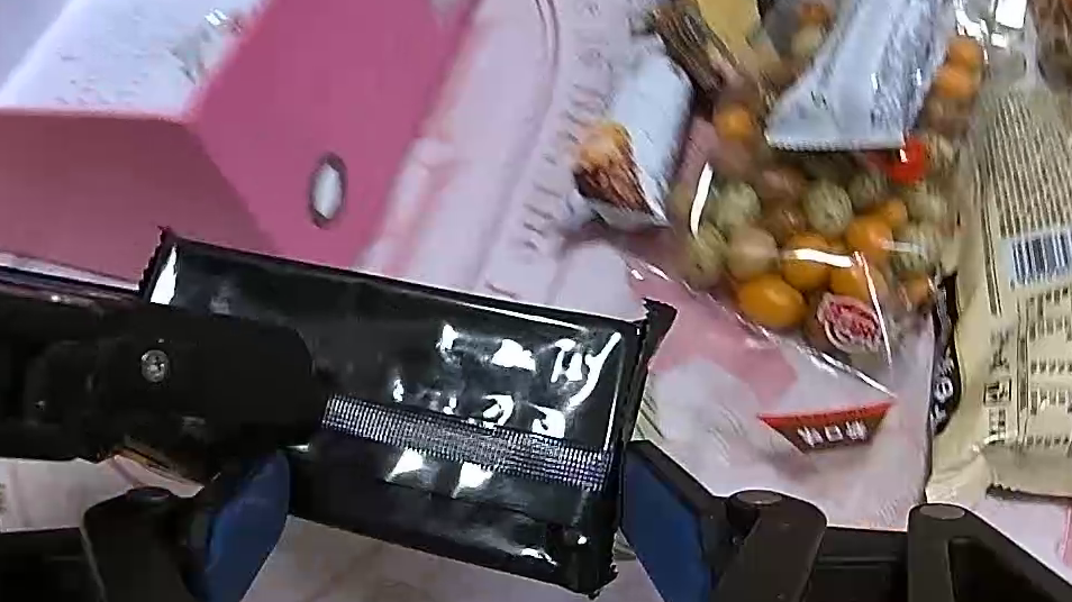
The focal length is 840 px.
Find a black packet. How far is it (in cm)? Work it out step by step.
Location: (478, 423)
Edges: (353, 530), (411, 284)
Size in the image = √((411 − 353)² + (530 − 284)²) = 253 px
Real size ≈ 4.5 cm
Depth = focal length × real size ÷ size in the image = 840 × 4.5 ÷ 253 = 14.9 cm
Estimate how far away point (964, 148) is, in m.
0.26
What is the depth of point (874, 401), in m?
0.23
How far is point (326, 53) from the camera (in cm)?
26.7
